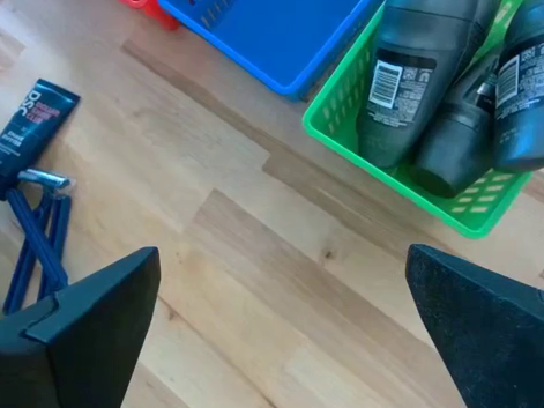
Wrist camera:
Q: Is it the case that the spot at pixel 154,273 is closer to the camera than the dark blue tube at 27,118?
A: yes
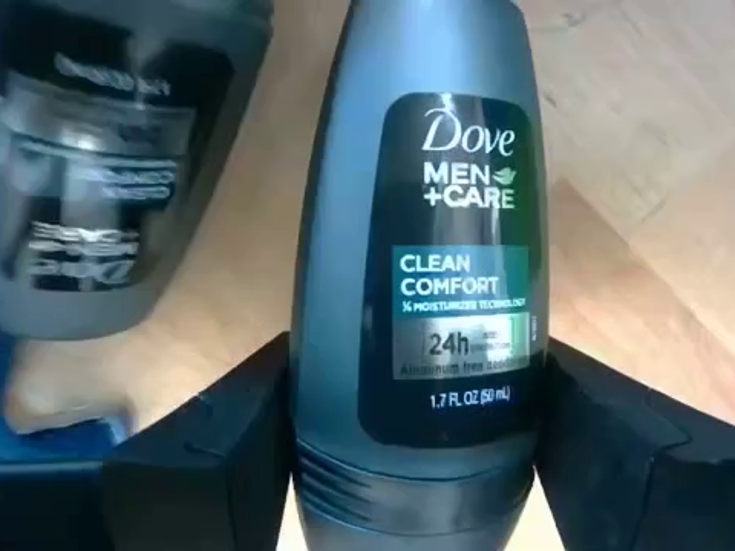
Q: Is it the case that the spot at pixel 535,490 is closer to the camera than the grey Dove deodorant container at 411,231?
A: no
